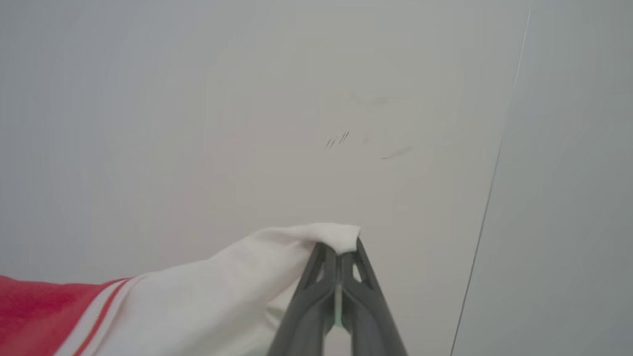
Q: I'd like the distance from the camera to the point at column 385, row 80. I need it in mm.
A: Approx. 452 millimeters.
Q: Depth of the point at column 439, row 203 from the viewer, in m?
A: Approx. 0.451 meters.
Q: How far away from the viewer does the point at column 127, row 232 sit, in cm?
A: Approx. 45.8 centimeters.
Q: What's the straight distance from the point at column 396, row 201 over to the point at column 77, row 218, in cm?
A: Approx. 47.3 centimeters.
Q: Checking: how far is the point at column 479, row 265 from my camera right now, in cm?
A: Approx. 45.9 centimeters.
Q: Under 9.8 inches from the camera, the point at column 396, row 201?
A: No.
